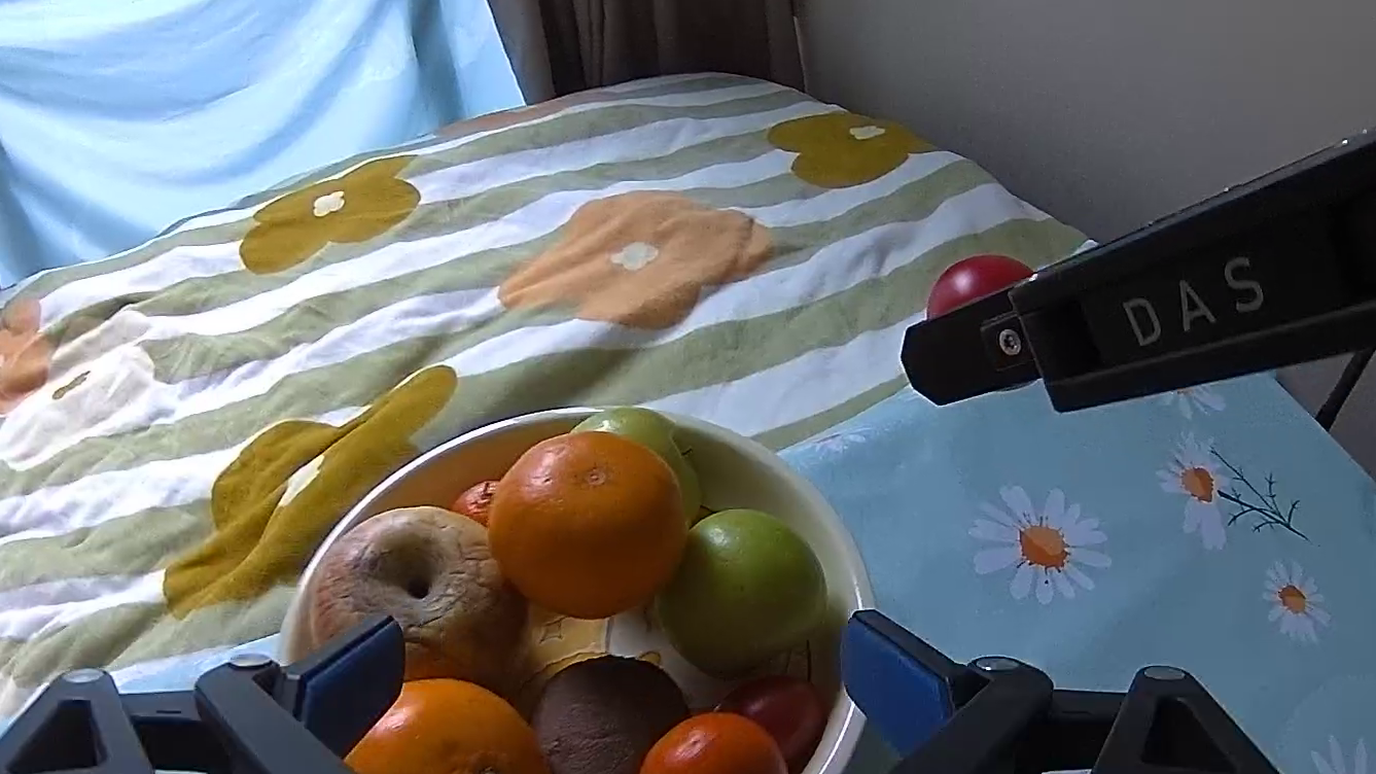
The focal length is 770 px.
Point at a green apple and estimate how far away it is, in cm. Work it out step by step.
Location: (745, 598)
Endpoints: (680, 652), (798, 534)
Apparent size = sqrt((798 - 680)**2 + (652 - 534)**2) = 167 px
True size ~ 5.1 cm
Distance = focal length * true size / apparent size = 770 * 5.1 / 167 = 23.5 cm
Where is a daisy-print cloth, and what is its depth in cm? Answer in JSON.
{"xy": [1202, 533], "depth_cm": 26.0}
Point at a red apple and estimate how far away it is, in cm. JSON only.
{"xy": [785, 705], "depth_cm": 21.3}
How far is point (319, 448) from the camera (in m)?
0.641
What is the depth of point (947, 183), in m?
0.776
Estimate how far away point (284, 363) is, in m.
0.757
